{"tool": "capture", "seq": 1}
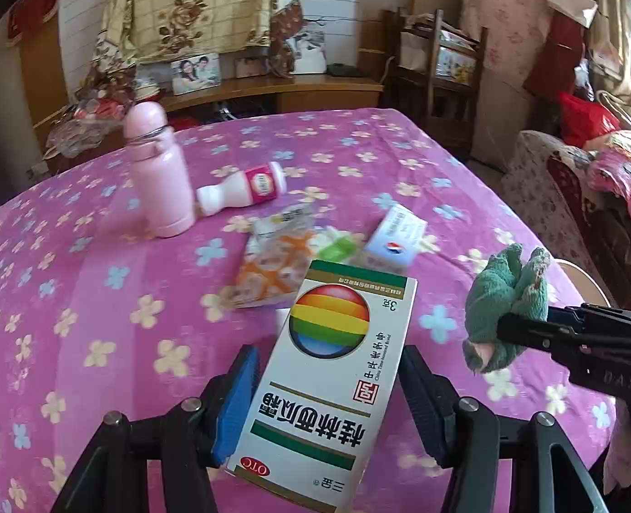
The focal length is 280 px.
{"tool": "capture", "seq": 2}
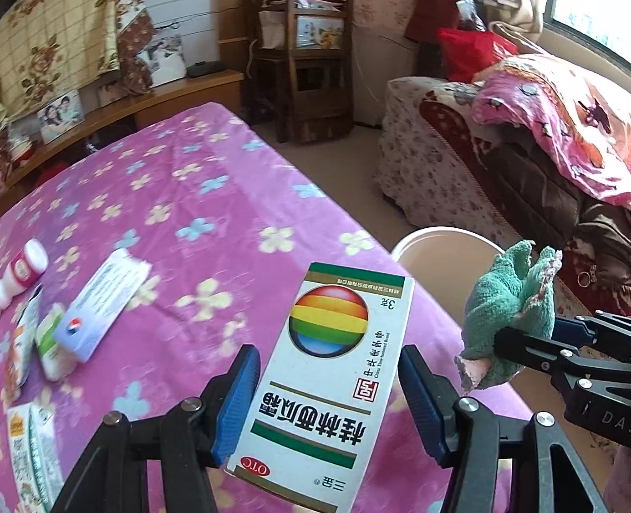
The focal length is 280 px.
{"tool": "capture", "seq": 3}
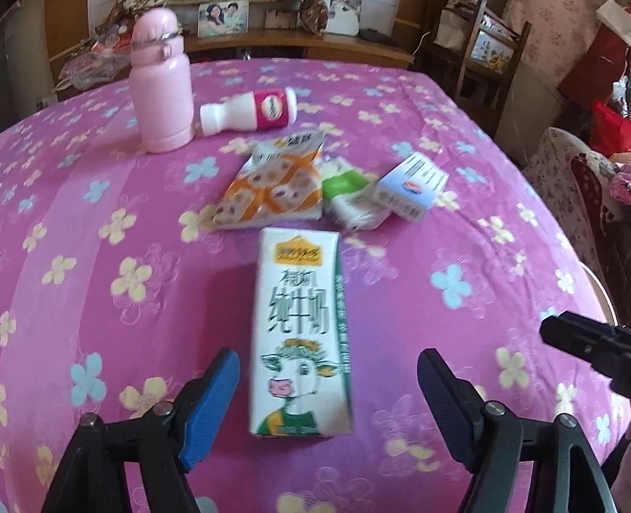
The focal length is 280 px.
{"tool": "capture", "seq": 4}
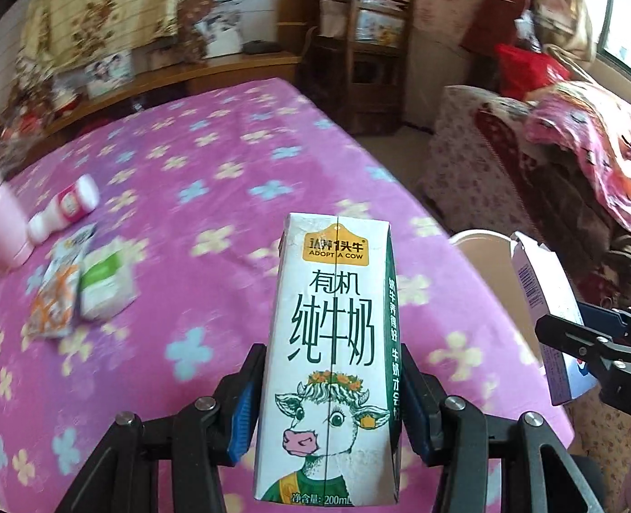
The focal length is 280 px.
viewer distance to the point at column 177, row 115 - 18.9 inches
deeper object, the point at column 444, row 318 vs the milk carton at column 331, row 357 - the point at column 444, row 318
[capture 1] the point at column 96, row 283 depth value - 10.7 inches
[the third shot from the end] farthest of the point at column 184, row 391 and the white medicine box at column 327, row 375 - the point at column 184, row 391
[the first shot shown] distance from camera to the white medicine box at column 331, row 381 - 3.7 inches
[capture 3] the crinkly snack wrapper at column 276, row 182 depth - 8.0 inches
